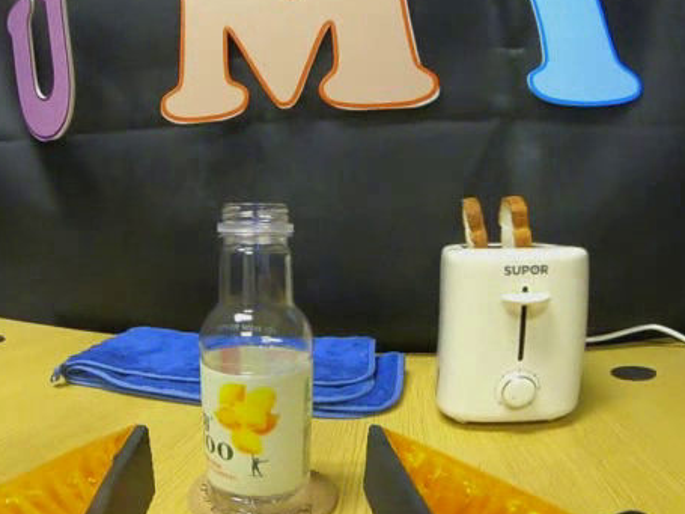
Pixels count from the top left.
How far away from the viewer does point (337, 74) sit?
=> 56.3 centimeters
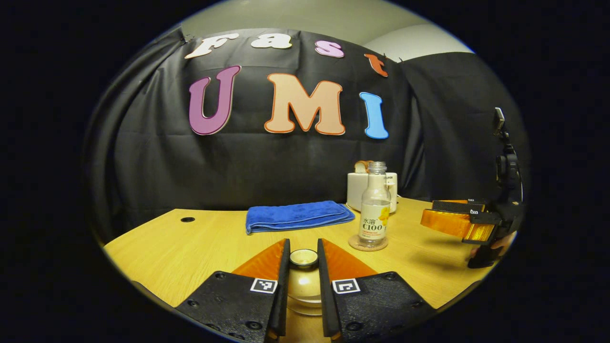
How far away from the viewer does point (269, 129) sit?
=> 53.1 centimeters
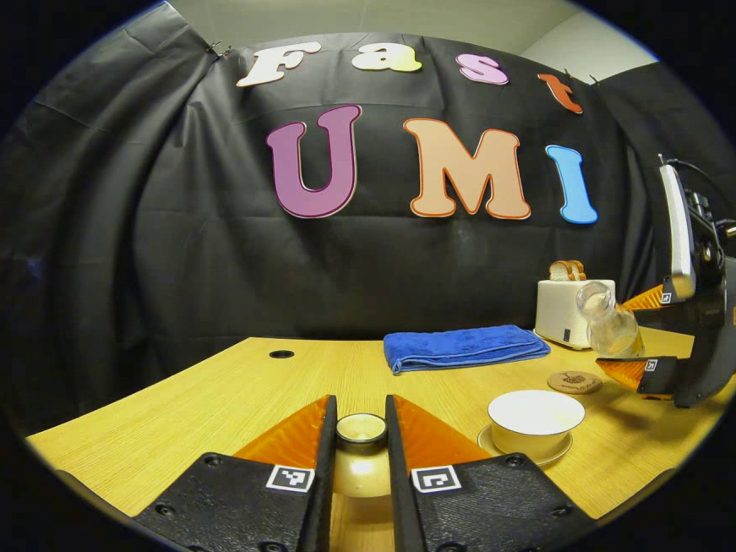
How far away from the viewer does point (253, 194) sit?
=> 62.1 centimeters
